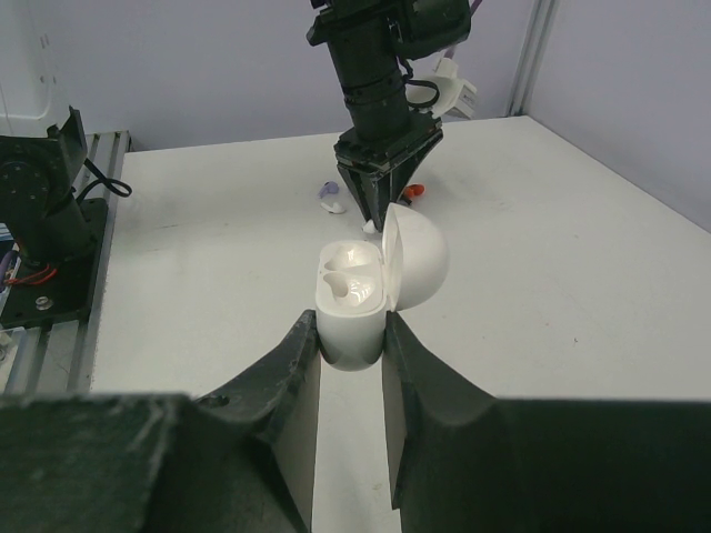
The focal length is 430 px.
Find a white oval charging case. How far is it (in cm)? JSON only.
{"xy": [363, 283], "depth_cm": 13.2}
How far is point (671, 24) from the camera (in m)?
0.568
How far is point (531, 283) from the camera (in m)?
0.450
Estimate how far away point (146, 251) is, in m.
0.460
